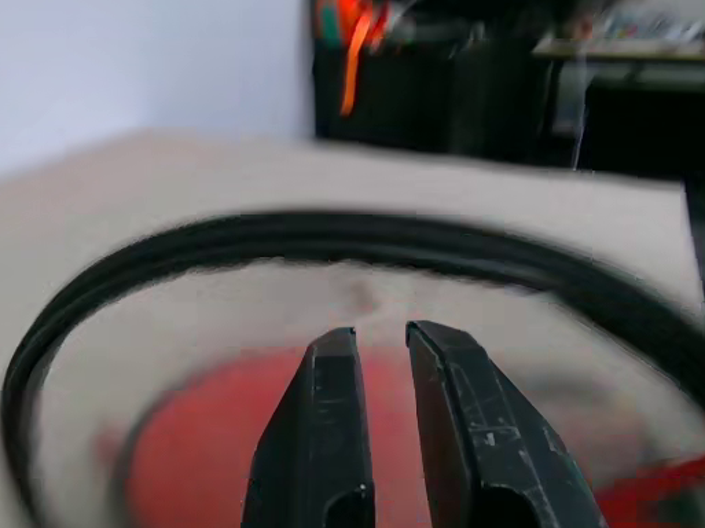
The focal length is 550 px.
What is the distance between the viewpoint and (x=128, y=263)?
0.110 m

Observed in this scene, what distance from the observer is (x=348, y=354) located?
82 mm

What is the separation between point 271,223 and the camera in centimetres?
10.6

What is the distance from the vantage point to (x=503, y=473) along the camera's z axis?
61 millimetres

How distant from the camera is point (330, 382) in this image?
7.5cm

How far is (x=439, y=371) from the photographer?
79 mm

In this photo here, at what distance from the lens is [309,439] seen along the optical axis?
0.064 m
